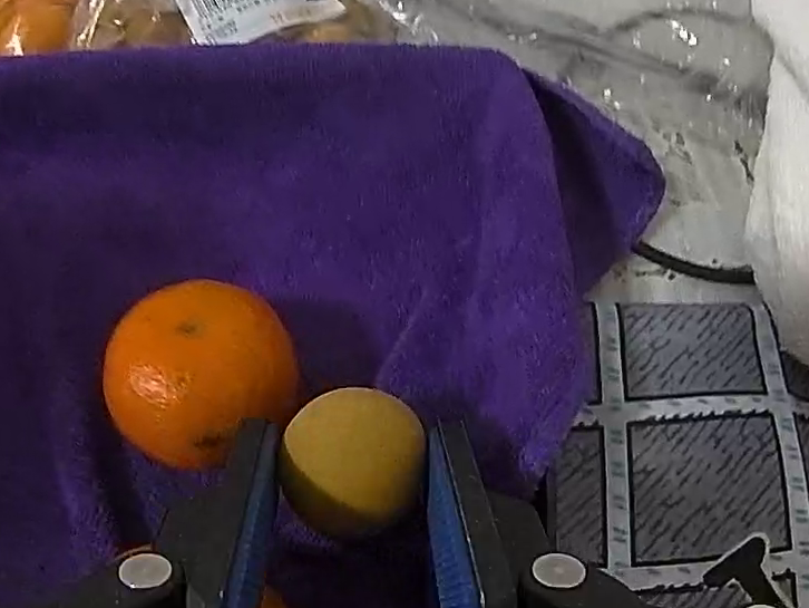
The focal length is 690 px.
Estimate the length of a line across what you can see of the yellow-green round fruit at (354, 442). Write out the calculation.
Physical size ≈ 2.6 cm
Opposite edges: (340, 536), (363, 388)
Size in the image = sqrt((363 - 340)^2 + (536 - 388)^2) = 150 px
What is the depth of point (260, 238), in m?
0.18
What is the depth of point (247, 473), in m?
0.10
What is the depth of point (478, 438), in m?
0.13
